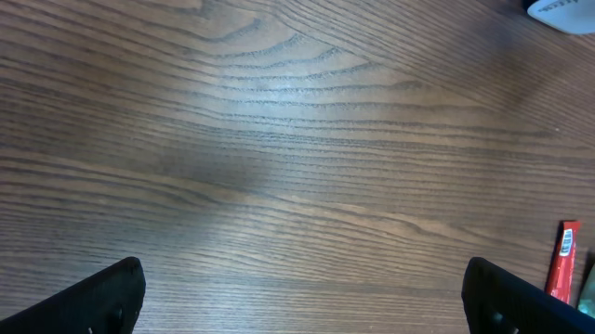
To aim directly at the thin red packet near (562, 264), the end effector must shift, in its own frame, down.
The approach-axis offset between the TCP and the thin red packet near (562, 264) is 21.2 centimeters.
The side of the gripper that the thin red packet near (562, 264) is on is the right.
